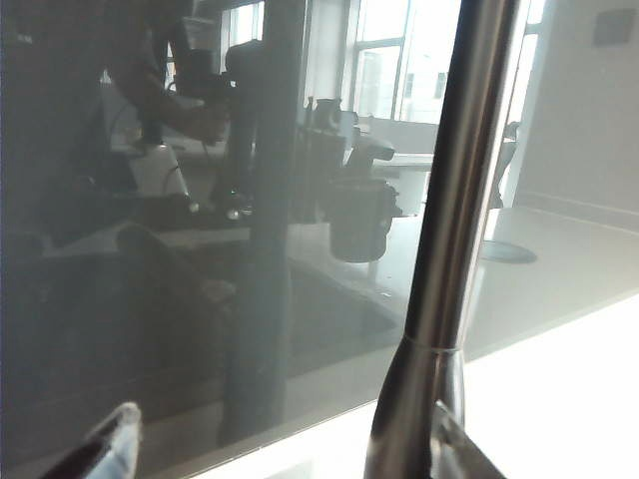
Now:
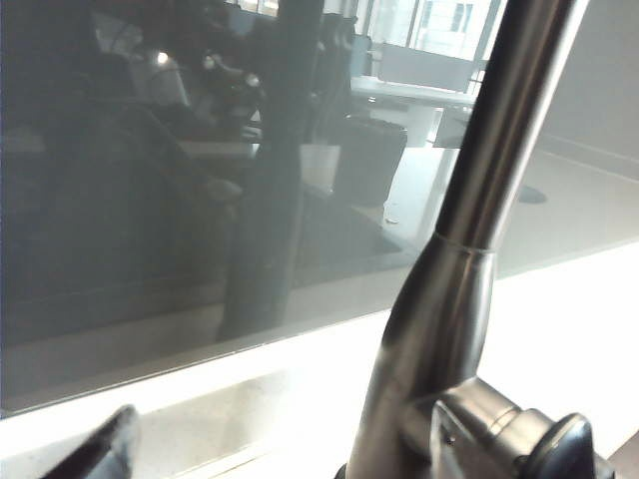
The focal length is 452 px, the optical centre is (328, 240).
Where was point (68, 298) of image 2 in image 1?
[77, 425]
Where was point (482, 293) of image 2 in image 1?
[454, 389]
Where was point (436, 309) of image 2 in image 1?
[414, 407]
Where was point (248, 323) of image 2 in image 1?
[245, 427]
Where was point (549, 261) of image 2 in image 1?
[539, 329]
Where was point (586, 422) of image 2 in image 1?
out of view
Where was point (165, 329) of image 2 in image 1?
[166, 443]
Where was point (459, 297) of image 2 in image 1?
[434, 395]
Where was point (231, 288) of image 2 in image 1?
[226, 396]
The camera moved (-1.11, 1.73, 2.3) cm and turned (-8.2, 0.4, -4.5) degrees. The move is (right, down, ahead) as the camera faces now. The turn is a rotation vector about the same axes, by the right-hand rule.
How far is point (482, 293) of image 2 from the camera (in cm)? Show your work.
Same point in image 1: (454, 389)
Lens distortion: small
Without the rotation = (454, 389) rotated by (8.2, -0.4, 4.5) degrees = (437, 329)
Disparity in x = 437 - 482 = -45 px
Pixels from centre = 437 - 328 = 109 px
Depth = (focal length * move right - pixels from centre * move ahead) / disparity = (452 * (-1.11) - 109 * 2.3) / (-45) = (-501.72 - 250.7) / (-45) = -752.42 / (-45) = 16.7 cm
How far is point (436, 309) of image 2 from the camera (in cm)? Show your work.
Same point in image 1: (414, 407)
Lens distortion: small
Without the rotation = (414, 407) rotated by (8.2, -0.4, 4.5) degrees = (397, 342)
Disparity in x = 397 - 436 = -39 px
Pixels from centre = 397 - 328 = 69 px
Depth = (focal length * move right - pixels from centre * move ahead) / disparity = (452 * (-1.11) - 69 * 2.3) / (-39) = (-501.72 - 158.7) / (-39) = -660.42 / (-39) = 16.9 cm
